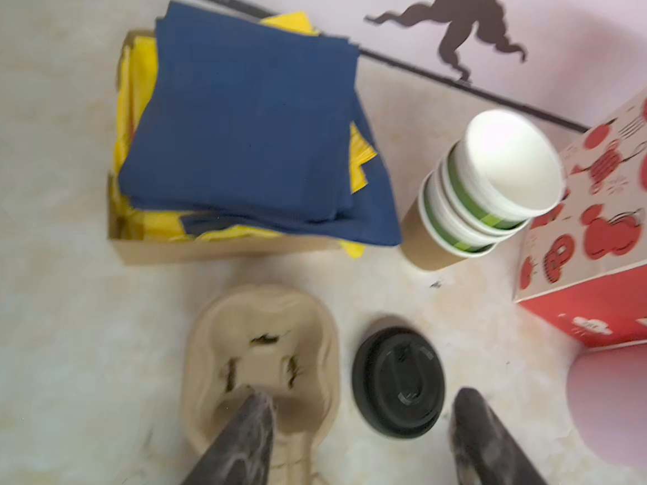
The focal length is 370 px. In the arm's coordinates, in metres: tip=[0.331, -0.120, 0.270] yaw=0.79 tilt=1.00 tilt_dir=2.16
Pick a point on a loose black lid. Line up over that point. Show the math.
Loose black lid: at (398, 381)
Where the gripper would land: (263, 423)
Offset right in the picture ≈ 0.110 m
Offset up in the picture ≈ 0.029 m
Picture right, in the arm's axes = (cos(yaw), sin(yaw)) = (cos(0.79), sin(0.79)) = (0.704, 0.710)
Picture up, in the arm's axes = (-sin(yaw), cos(yaw)) = (-0.710, 0.704)
Move = offset right × picture right + offset up × picture up = 0.110 × (0.704, 0.710) + 0.029 × (-0.710, 0.704) = (0.057, 0.099) m
Target = tip + move = (0.331, -0.120) + (0.057, 0.099) = (0.388, -0.021) m
Length of the move = √(0.057² + 0.099²) = 0.114 m
Lined up before moving (within 0.02 m)? 0.114 ≥ 0.02, so no
